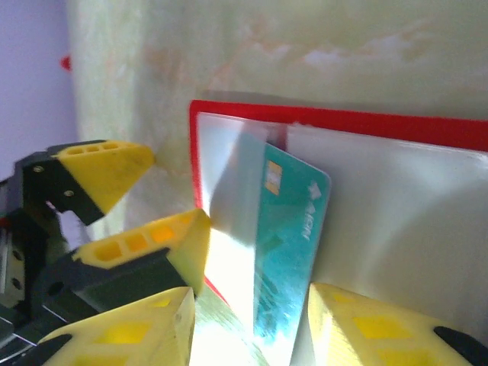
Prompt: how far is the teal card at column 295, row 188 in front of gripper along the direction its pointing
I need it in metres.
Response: Approx. 0.027 metres.

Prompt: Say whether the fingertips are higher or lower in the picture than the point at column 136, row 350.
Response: Higher.

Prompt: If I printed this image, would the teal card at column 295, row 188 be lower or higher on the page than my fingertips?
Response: Higher.

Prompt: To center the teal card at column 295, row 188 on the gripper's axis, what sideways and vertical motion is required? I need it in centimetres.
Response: Right by 1.6 centimetres, up by 2.5 centimetres.

